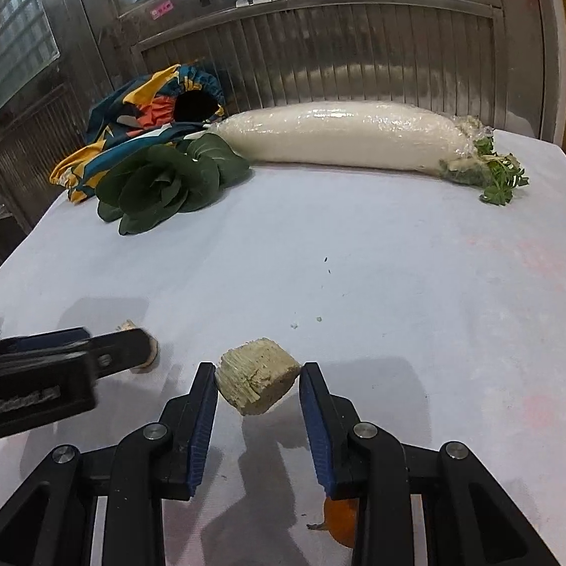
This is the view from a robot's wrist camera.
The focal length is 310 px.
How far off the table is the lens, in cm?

Around 14.3 cm

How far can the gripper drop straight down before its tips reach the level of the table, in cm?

Around 2.6 cm

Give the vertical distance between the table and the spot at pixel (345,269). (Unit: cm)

Around 0.0 cm

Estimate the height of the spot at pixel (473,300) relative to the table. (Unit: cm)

Around 0.0 cm

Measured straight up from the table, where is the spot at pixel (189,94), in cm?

Around 8.5 cm

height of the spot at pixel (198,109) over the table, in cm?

Around 5.4 cm

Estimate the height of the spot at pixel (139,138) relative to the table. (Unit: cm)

Around 5.7 cm

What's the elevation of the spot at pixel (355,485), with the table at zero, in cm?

Around 6.0 cm

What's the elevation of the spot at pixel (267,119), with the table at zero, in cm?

Around 5.5 cm

